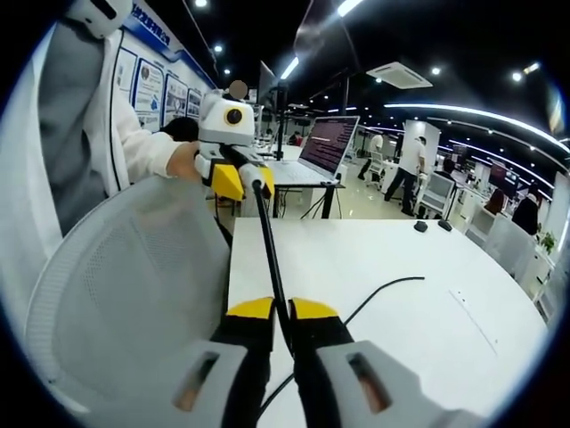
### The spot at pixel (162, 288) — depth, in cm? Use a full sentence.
From where the picture was taken, the spot at pixel (162, 288) is about 21.2 cm away.

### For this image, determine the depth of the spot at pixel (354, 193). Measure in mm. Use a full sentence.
From the lens, the spot at pixel (354, 193) is about 3826 mm away.

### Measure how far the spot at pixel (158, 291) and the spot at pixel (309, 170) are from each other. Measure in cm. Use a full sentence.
The spot at pixel (158, 291) and the spot at pixel (309, 170) are 66.7 cm apart.

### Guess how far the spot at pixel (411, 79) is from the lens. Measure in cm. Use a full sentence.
Along the camera's viewing axis, the spot at pixel (411, 79) is 199.7 cm out.

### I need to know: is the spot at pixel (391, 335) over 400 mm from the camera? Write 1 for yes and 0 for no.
0

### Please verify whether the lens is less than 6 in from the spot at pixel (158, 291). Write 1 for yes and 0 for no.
0

